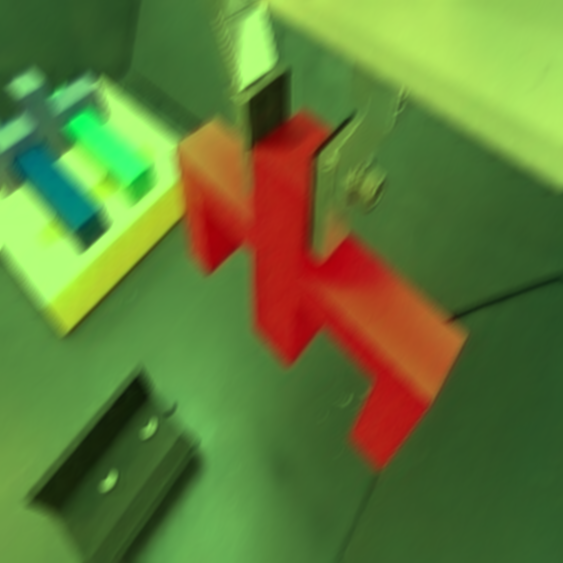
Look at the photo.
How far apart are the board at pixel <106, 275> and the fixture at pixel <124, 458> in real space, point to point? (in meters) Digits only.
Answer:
0.170
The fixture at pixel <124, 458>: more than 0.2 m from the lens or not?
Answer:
Yes.
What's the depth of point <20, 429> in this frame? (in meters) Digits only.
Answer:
0.361
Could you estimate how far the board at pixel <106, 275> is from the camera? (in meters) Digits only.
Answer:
0.423
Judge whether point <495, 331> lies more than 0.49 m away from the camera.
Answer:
No.
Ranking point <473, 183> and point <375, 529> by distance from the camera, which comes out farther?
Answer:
point <473, 183>
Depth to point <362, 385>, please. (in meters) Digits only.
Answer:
0.390
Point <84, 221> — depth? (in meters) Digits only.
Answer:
0.384
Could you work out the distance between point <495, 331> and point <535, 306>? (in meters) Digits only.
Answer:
0.042
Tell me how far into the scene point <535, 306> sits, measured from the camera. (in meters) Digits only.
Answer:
0.358
